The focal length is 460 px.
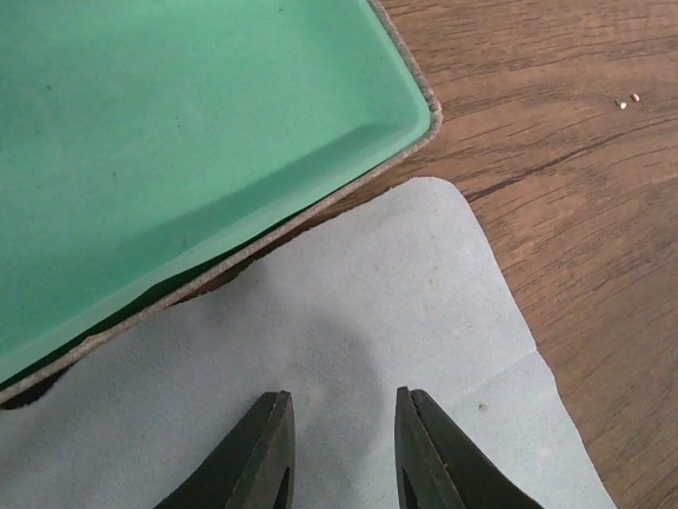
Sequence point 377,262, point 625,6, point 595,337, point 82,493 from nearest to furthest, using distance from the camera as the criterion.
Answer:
point 82,493 < point 377,262 < point 595,337 < point 625,6

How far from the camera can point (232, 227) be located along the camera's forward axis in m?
0.089

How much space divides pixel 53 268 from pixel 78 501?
0.043 meters

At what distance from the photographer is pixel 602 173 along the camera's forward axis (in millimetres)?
146

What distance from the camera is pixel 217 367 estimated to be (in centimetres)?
9.7

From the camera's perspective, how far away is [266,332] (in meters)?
0.102

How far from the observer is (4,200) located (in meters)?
0.087

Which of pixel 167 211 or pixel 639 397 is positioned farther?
pixel 639 397

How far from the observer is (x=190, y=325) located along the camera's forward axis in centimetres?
9.6

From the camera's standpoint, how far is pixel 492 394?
119mm

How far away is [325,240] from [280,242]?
1.1cm

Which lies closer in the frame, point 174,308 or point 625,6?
point 174,308

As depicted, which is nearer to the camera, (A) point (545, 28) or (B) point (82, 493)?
(B) point (82, 493)

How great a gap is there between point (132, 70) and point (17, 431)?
75 mm

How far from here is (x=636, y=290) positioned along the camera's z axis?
0.471 feet

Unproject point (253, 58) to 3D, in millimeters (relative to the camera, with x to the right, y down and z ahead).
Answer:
(-20, -46, 109)

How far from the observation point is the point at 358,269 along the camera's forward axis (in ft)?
0.366

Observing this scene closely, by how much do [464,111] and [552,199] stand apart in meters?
0.038

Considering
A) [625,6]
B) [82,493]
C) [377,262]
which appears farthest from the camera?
[625,6]

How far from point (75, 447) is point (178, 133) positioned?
0.214 ft

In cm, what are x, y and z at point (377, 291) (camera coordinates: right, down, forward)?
(0.9, 0.9, 11.3)

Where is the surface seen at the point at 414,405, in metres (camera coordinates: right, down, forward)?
(0.013, 0.027, 0.082)

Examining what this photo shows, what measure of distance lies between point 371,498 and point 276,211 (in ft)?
0.223
